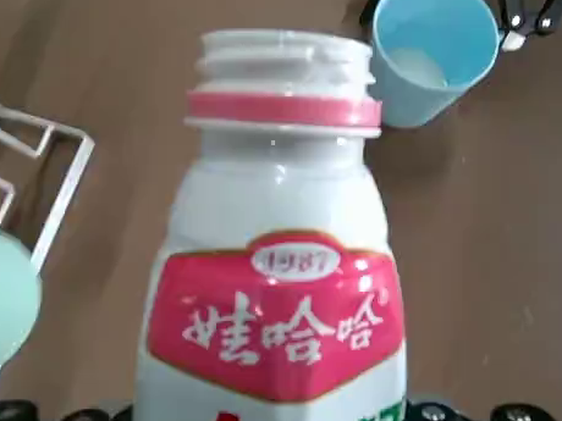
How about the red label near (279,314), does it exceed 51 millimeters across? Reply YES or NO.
NO.
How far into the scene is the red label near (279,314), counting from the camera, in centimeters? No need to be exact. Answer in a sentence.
The camera is separated from the red label near (279,314) by 8 centimeters.
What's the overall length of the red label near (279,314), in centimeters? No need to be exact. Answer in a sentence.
Judging from the image, the red label near (279,314) is about 5 centimeters long.
